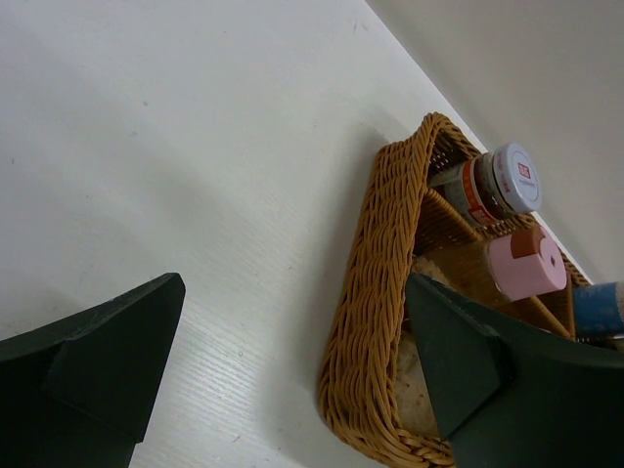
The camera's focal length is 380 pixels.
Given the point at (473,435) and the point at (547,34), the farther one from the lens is the point at (547,34).
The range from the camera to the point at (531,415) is 6.6 cm.
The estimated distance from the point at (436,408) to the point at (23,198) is 19.9 cm.
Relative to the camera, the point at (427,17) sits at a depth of 48.7 cm.
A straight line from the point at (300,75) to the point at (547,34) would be 33.0 cm long.
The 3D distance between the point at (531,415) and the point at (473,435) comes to 2.9 cm.
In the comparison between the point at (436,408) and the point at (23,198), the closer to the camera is the point at (436,408).
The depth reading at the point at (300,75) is 33.9 cm.
